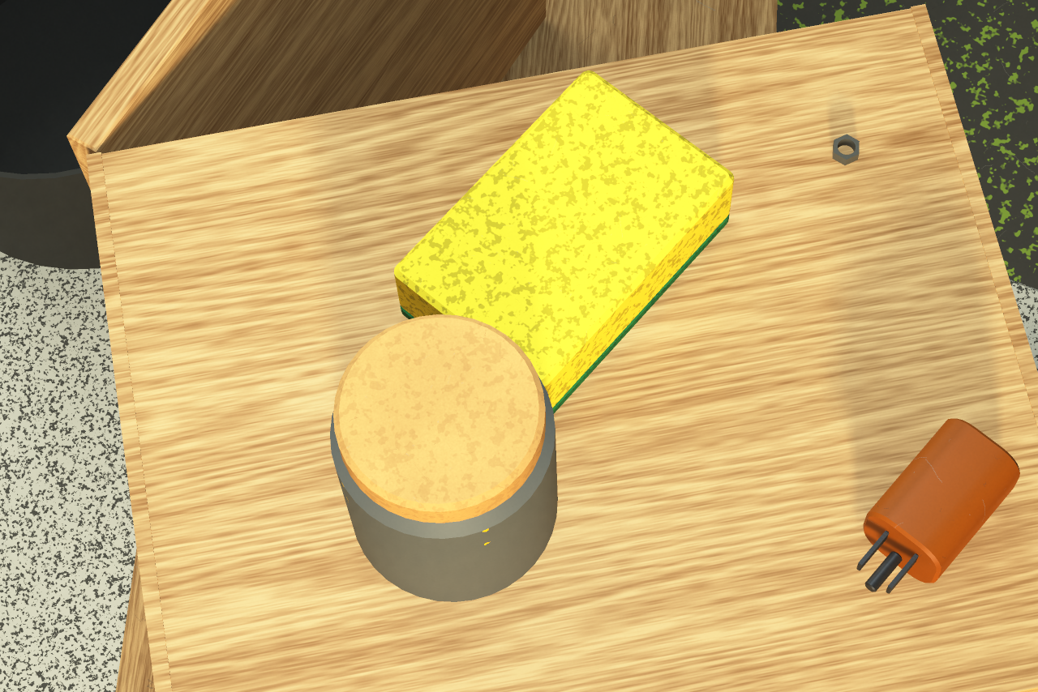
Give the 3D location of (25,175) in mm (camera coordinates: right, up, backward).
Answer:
(-252, 87, -1147)

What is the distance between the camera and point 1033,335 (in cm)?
122.2

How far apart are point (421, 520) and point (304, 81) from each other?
1.183 ft

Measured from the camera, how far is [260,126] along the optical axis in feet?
2.861

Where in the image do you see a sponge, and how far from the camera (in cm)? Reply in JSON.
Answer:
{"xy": [572, 232], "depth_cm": 81.0}

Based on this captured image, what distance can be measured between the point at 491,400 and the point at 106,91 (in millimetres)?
250

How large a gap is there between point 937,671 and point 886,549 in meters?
0.045

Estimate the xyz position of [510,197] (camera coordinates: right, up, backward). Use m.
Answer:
(-0.003, 0.054, -0.816)

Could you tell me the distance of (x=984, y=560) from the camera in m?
0.796

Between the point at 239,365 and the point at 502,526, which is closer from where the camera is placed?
the point at 502,526

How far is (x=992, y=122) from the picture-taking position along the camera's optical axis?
218.7 cm

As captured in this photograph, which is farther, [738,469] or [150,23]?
[150,23]

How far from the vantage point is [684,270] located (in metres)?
0.841

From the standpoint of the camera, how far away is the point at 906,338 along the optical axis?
830 millimetres

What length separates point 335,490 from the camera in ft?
2.666

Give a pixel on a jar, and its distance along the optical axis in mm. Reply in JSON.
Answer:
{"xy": [446, 457], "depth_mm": 713}

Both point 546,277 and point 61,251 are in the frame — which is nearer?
point 546,277

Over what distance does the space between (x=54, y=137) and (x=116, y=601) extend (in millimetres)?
279

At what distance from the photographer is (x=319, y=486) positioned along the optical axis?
813mm
